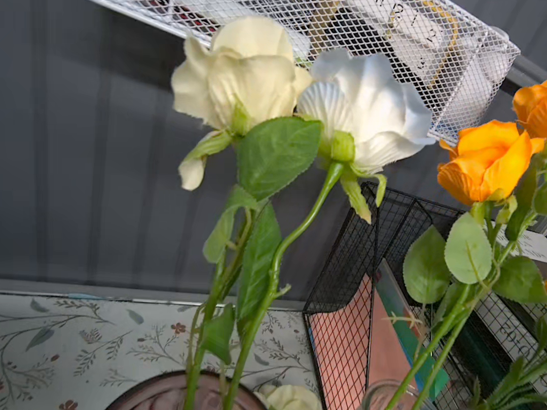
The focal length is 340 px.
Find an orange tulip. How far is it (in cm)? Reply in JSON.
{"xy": [488, 163], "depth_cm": 24.8}
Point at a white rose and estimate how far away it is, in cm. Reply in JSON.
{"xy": [238, 85], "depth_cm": 17.7}
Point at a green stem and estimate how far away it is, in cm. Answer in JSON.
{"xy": [336, 168], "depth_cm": 19.9}
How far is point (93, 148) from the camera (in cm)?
40.2
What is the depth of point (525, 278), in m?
0.246
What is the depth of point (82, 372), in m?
0.384
